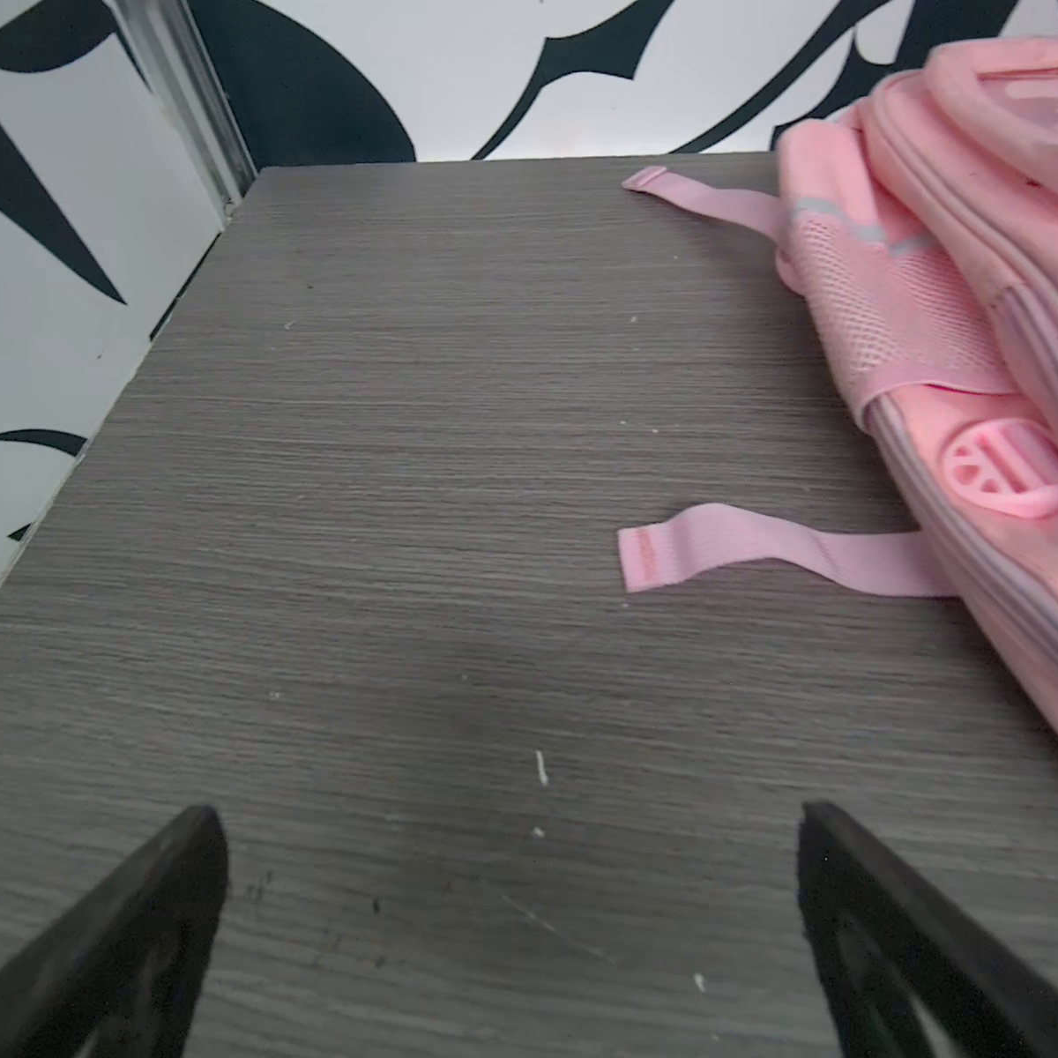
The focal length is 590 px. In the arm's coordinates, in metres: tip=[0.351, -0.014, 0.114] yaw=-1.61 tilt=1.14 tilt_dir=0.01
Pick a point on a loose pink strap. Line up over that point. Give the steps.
Loose pink strap: at (763, 545)
Going straight down, the gripper lands at: (529, 921)
Gap right in the picture ≈ 0.088 m
Gap up in the picture ≈ 0.102 m
Picture right, in the arm's axes = (cos(yaw), sin(yaw)) = (cos(-1.61), sin(-1.61)) = (-0.039, -0.999)
Picture up, in the arm's axes = (-sin(yaw), cos(yaw)) = (0.999, -0.039)
Move = gap right * picture right + gap up * picture up = 0.088 * (-0.039, -0.999) + 0.102 * (0.999, -0.039) = (0.098, -0.092) m
Target = tip + move = (0.351, -0.014) + (0.098, -0.092) = (0.449, -0.106) m
Length of the move = sqrt(0.098^2 + (-0.092)^2) = 0.134 m
Lined up before moving (within 0.02 m)? 0.134 >= 0.02, so no
